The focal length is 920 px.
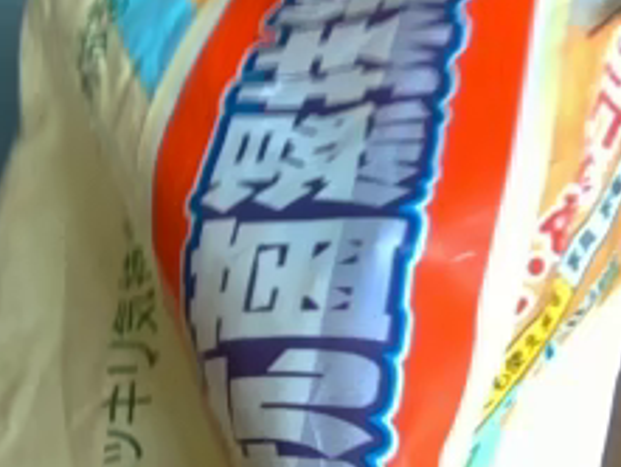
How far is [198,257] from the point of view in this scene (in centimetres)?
8.7

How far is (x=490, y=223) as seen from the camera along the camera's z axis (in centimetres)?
8.3

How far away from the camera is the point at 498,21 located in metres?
0.089

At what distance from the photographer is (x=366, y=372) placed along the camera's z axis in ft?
0.252

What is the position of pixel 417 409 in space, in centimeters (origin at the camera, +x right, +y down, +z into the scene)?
(0.9, 1.5, 7.6)

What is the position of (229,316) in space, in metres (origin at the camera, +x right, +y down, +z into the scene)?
(-0.007, 0.008, 0.083)

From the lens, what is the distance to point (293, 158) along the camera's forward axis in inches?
3.47

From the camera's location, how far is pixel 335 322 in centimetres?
7.9

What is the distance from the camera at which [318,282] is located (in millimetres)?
81

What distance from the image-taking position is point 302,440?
0.250 ft

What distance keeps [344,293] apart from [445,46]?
2.7cm

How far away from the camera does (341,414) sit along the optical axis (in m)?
0.076

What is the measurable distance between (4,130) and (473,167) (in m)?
0.412

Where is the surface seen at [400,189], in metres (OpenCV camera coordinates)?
(0.008, -0.004, 0.083)
